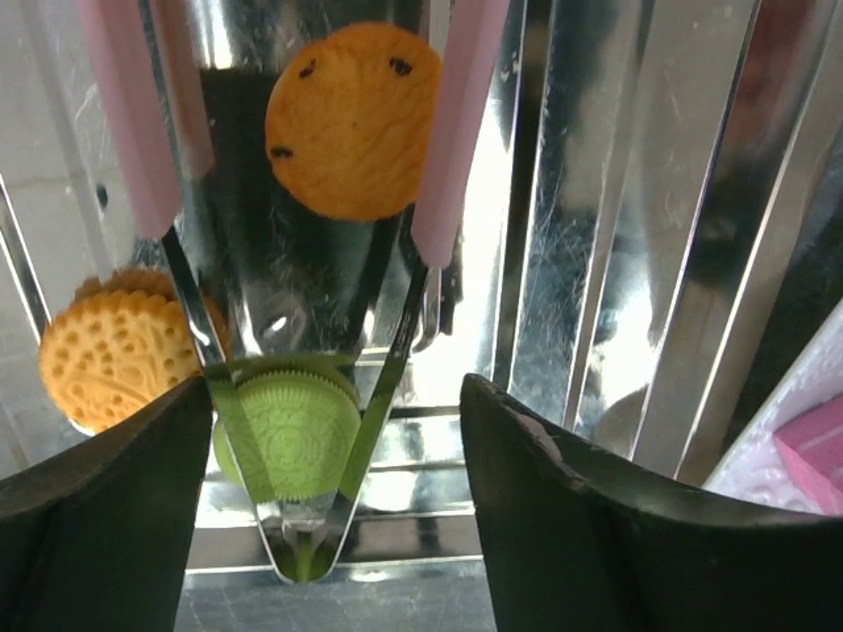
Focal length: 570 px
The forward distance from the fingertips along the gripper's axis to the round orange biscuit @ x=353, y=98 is 3 centimetres.
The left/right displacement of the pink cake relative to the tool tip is 14 centimetres right.
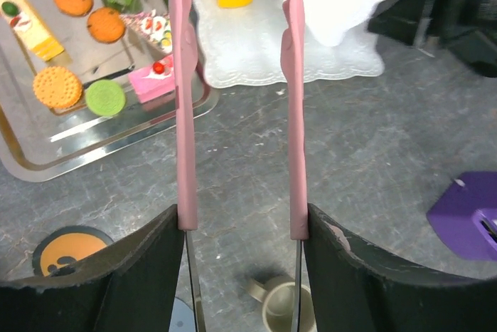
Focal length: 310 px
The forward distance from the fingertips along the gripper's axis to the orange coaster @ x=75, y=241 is 8 centimetres.
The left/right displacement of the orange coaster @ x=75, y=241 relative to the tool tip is 19 centimetres left.
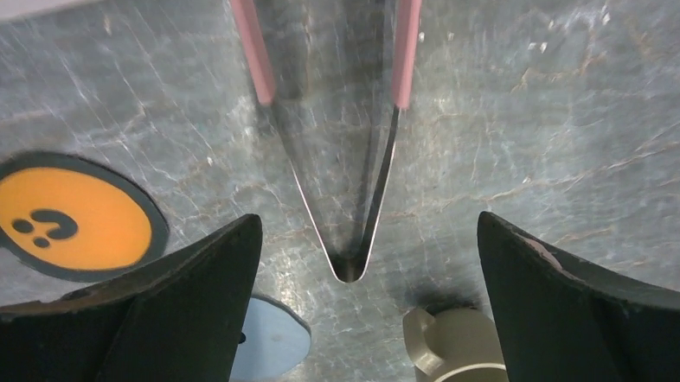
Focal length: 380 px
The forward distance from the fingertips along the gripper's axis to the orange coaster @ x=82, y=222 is 3 centimetres.
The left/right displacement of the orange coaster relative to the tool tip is 15 centimetres left.
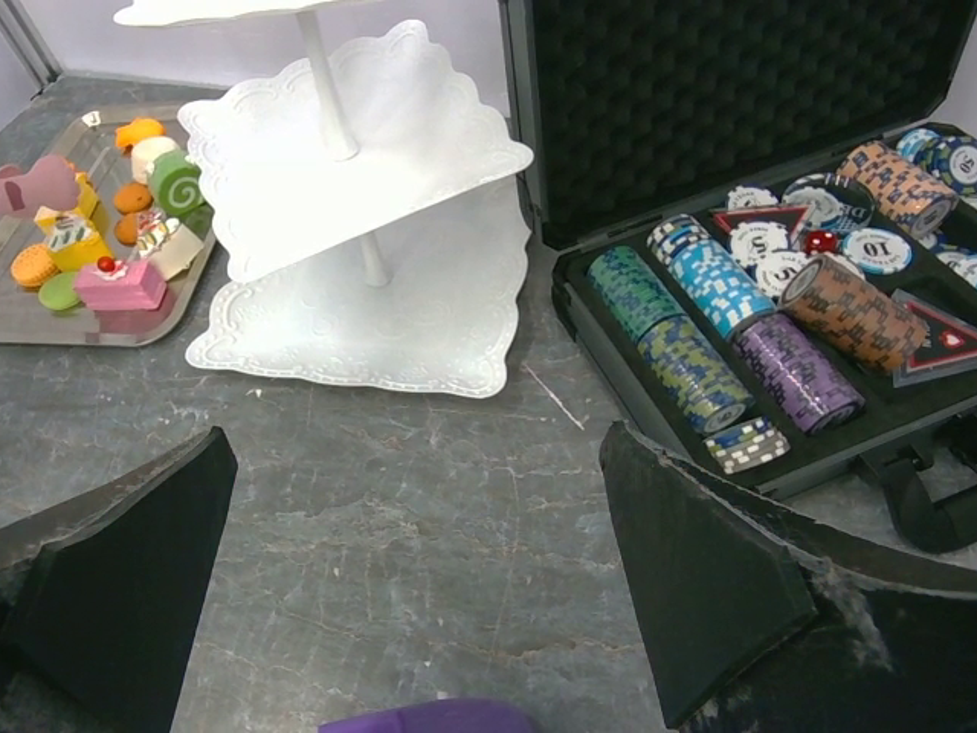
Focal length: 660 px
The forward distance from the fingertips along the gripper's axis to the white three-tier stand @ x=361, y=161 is 30 centimetres.
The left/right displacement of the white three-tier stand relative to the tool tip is 4 centimetres left.
